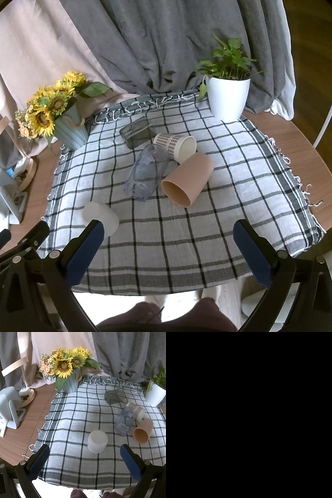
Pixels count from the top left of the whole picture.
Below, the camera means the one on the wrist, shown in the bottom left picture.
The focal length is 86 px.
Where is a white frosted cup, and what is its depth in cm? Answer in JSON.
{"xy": [97, 441], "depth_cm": 24.8}
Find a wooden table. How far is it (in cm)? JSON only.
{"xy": [19, 437], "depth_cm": 32.1}
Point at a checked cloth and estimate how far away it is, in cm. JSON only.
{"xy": [72, 416], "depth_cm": 38.1}
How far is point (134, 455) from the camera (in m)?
0.075
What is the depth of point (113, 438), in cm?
31.6
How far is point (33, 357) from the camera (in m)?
0.433
